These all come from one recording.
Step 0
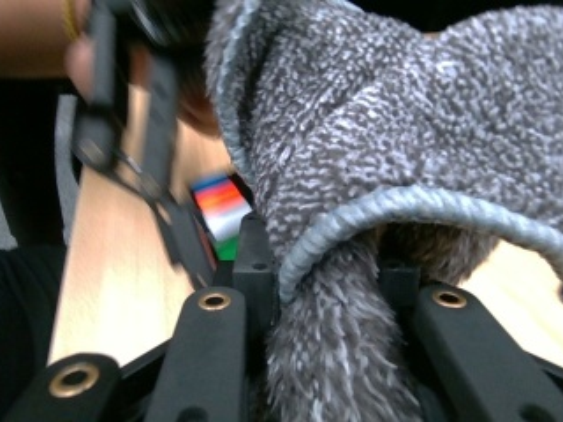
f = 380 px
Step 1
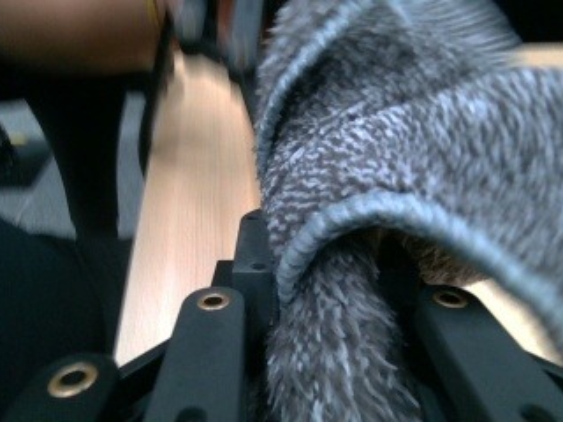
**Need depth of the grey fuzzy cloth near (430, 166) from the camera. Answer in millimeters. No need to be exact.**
67 mm

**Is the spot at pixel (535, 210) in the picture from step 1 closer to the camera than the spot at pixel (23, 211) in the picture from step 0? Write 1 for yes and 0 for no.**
1

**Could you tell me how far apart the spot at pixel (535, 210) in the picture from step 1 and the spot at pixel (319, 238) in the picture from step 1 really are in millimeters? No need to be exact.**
39 mm

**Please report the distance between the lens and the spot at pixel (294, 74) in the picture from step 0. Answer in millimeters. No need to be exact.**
78 mm

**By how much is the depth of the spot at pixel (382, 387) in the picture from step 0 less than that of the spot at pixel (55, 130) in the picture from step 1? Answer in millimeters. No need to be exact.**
331 mm

